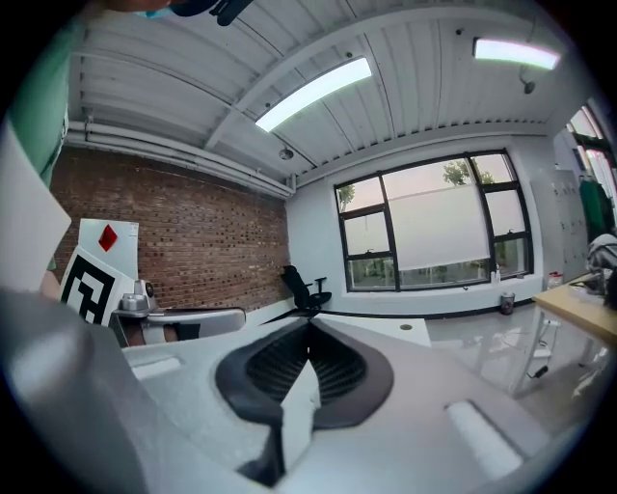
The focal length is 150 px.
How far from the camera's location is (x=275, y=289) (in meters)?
2.683

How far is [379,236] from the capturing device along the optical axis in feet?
7.968

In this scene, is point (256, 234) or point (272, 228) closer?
point (256, 234)

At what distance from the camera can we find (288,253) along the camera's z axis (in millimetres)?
3091

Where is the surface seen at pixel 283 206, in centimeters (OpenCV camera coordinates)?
(-64.2, -90.9, 314.8)

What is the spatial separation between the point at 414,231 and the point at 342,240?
1278 mm

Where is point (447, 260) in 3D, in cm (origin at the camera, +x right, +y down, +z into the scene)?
(215.6, 21.4, 181.5)

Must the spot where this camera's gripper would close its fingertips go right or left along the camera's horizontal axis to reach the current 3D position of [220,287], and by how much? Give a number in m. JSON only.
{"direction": "left", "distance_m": 1.322}

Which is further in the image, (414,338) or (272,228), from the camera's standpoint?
(272,228)

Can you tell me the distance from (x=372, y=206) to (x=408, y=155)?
3.531 feet

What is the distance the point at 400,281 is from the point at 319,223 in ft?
5.930

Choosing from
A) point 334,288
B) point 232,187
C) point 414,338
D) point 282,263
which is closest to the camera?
point 414,338

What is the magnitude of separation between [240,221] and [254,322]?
171.0cm

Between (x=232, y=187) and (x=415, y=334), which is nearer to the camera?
(x=415, y=334)

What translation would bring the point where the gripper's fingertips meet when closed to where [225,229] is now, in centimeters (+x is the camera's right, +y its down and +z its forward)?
(-132.1, -33.3, 189.4)

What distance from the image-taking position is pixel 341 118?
1531mm

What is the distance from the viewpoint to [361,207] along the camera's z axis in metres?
2.602

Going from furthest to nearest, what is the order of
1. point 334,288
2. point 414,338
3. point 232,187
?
1. point 334,288
2. point 232,187
3. point 414,338

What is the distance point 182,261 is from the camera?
1459 mm

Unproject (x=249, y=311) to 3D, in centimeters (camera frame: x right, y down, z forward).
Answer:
(-104.5, 104.9, 217.1)

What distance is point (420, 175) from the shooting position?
2.013m

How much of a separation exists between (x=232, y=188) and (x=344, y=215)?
6.832ft

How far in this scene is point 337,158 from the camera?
2413 millimetres

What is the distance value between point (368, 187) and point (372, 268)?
59.62 inches

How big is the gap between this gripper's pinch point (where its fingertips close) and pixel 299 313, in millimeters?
2908

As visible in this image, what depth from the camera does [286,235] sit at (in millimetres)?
3111

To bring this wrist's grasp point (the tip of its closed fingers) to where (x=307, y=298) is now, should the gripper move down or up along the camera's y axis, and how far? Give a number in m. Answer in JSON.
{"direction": "down", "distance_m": 0.796}
